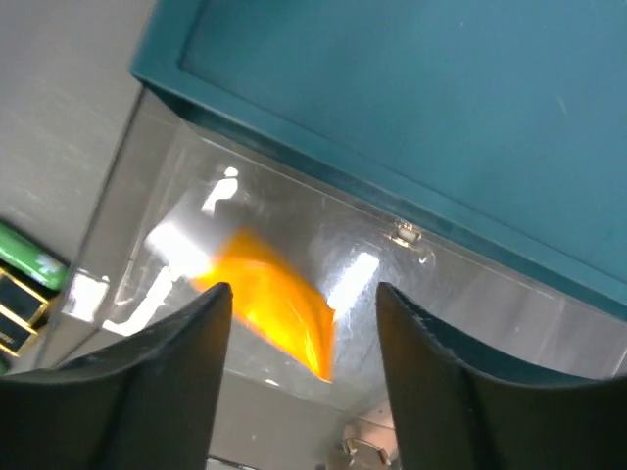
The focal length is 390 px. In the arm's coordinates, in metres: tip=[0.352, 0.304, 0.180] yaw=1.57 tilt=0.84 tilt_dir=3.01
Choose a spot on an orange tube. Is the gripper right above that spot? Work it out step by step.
Orange tube: at (275, 303)
Spot straight below the gripper: (286, 265)
Offset right in the image: about -0.007 m
Offset up in the image: about -0.019 m
Image right, in the arm's axes = (cos(yaw), sin(yaw)) = (cos(1.57), sin(1.57)) = (0.001, 1.000)
Image up, in the arm's axes = (-sin(yaw), cos(yaw)) = (-1.000, 0.001)
Move = offset right * image right + offset up * image up = -0.007 * (0.001, 1.000) + (-0.019) * (-1.000, 0.001) = (0.019, -0.007) m
New position = tip + move = (0.352, 0.304) + (0.019, -0.007) = (0.371, 0.297) m
Distance to move = sqrt(0.019^2 + (-0.007)^2) = 0.02025 m
Lined up (within 0.02 m)? 0.02025 >= 0.02, so no
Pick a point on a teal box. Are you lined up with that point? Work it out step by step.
Teal box: at (471, 117)
Spot straight below the gripper: (286, 265)
Offset right in the image: about 0.068 m
Offset up in the image: about 0.069 m
Image right, in the arm's axes = (cos(yaw), sin(yaw)) = (cos(1.57), sin(1.57)) = (0.001, 1.000)
Image up, in the arm's axes = (-sin(yaw), cos(yaw)) = (-1.000, 0.001)
Move = offset right * image right + offset up * image up = 0.068 * (0.001, 1.000) + 0.069 * (-1.000, 0.001) = (-0.069, 0.068) m
New position = tip + move = (0.352, 0.304) + (-0.069, 0.068) = (0.283, 0.372) m
Distance to move = sqrt((-0.069)^2 + 0.068^2) = 0.097 m
Lined up (within 0.02 m)? 0.097 >= 0.02, so no
